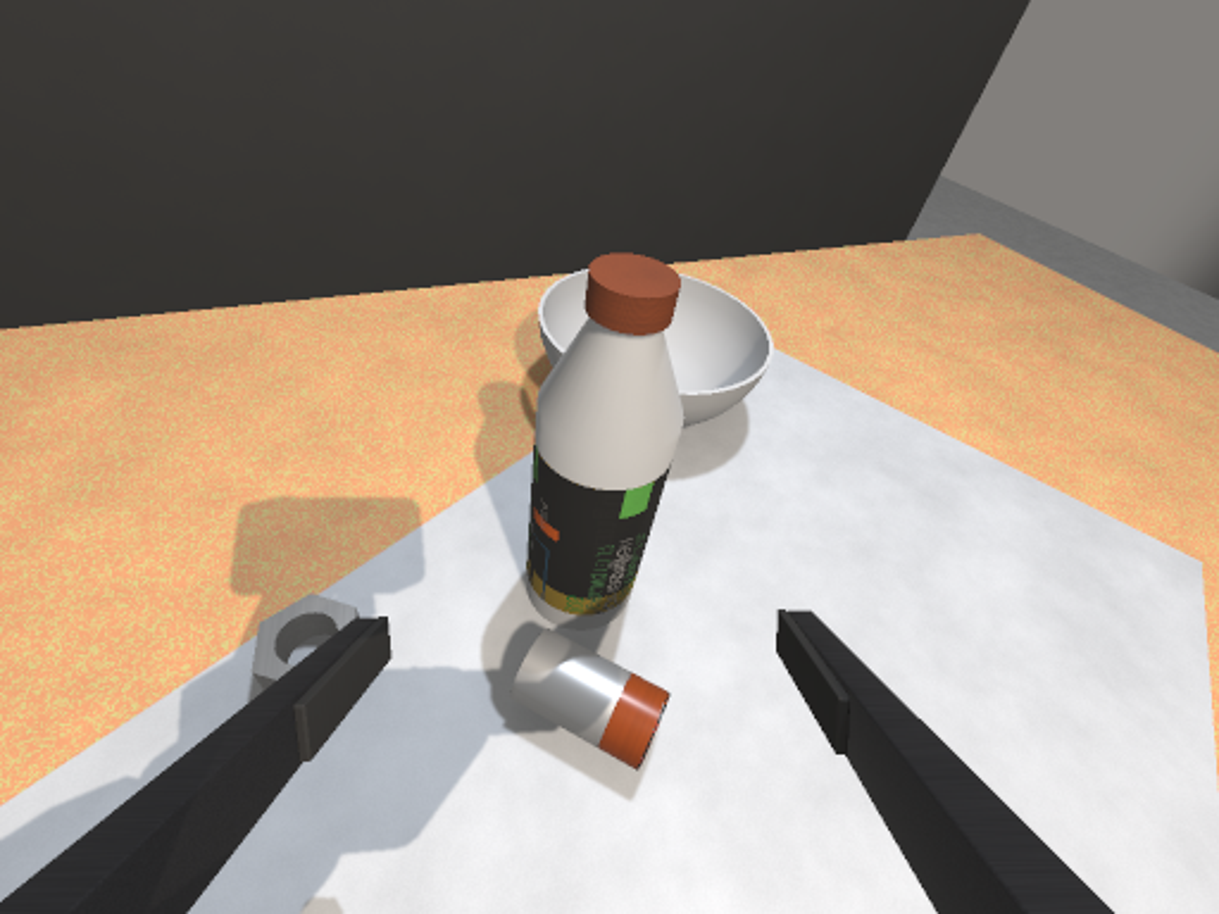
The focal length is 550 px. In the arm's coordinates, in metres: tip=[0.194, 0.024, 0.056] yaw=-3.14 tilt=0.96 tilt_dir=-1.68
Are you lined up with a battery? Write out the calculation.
Battery: pixel (591, 698)
Spot straight below the gripper: (552, 771)
Error right in the picture ≈ 0.012 m
Error up in the picture ≈ 0.018 m
Picture right, in the arm's axes = (cos(yaw), sin(yaw)) = (cos(-3.14), sin(-3.14)) = (-1.000, -0.002)
Picture up, in the arm's axes = (-sin(yaw), cos(yaw)) = (0.002, -1.000)
Move = error right × picture right + error up × picture up = 0.012 × (-1.000, -0.002) + 0.018 × (0.002, -1.000) = (-0.012, -0.018) m
Goal = tip + move = (0.194, 0.024) + (-0.012, -0.018) = (0.182, 0.006) m
Distance to move = √((-0.012)² + (-0.018)²) = 0.022 m
Lined up (within 0.02 m)? 0.022 ≥ 0.02, so no
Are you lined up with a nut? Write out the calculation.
Nut: pixel (294, 634)
Spot straight below the gripper: (552, 771)
Error right in the picture ≈ -0.120 m
Error up in the picture ≈ 0.048 m
Picture right, in the arm's axes = (cos(yaw), sin(yaw)) = (cos(-3.14), sin(-3.14)) = (-1.000, -0.002)
Picture up, in the arm's axes = (-sin(yaw), cos(yaw)) = (0.002, -1.000)
Move = error right × picture right + error up × picture up = -0.120 × (-1.000, -0.002) + 0.048 × (0.002, -1.000) = (0.120, -0.048) m
Goal = tip + move = (0.194, 0.024) + (0.120, -0.048) = (0.314, -0.024) m
Distance to move = √(0.120² + (-0.048)²) = 0.129 m
Lined up (within 0.02 m)? 0.129 ≥ 0.02, so no
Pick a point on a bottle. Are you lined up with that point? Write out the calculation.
Bottle: pixel (603, 446)
Spot straight below the gripper: (552, 771)
Error right in the picture ≈ 0.004 m
Error up in the picture ≈ 0.066 m
Picture right, in the arm's axes = (cos(yaw), sin(yaw)) = (cos(-3.14), sin(-3.14)) = (-1.000, -0.002)
Picture up, in the arm's axes = (-sin(yaw), cos(yaw)) = (0.002, -1.000)
Move = error right × picture right + error up × picture up = 0.004 × (-1.000, -0.002) + 0.066 × (0.002, -1.000) = (-0.004, -0.066) m
Goal = tip + move = (0.194, 0.024) + (-0.004, -0.066) = (0.190, -0.042) m
Distance to move = √((-0.004)² + (-0.066)²) = 0.066 m
Lined up (within 0.02 m)? 0.066 ≥ 0.02, so no
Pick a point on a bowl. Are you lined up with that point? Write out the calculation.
Bowl: pixel (696, 341)
Spot straight below the gripper: (552, 771)
Error right in the picture ≈ 0.092 m
Error up in the picture ≈ 0.314 m
Picture right, in the arm's axes = (cos(yaw), sin(yaw)) = (cos(-3.14), sin(-3.14)) = (-1.000, -0.002)
Picture up, in the arm's axes = (-sin(yaw), cos(yaw)) = (0.002, -1.000)
Move = error right × picture right + error up × picture up = 0.092 × (-1.000, -0.002) + 0.314 × (0.002, -1.000) = (-0.091, -0.314) m
Goal = tip + move = (0.194, 0.024) + (-0.091, -0.314) = (0.103, -0.290) m
Distance to move = √((-0.091)² + (-0.314)²) = 0.327 m
Lined up (within 0.02 m)? 0.327 ≥ 0.02, so no
